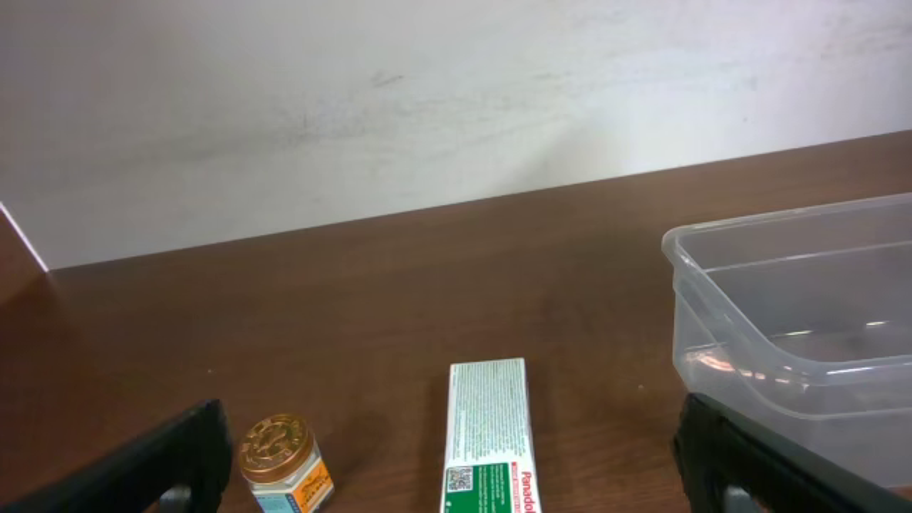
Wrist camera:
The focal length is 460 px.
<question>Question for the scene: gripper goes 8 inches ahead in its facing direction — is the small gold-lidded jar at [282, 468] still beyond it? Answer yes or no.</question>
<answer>No</answer>
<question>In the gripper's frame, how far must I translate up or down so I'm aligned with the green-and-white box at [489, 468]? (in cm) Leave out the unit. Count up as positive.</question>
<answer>-13.5</answer>
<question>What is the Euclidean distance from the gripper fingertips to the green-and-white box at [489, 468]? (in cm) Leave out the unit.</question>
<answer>16.8</answer>
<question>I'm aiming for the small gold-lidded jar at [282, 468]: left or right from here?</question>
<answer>left</answer>
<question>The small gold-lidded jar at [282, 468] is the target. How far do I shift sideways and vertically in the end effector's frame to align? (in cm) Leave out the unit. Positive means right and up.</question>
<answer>(-9.0, -13.0)</answer>
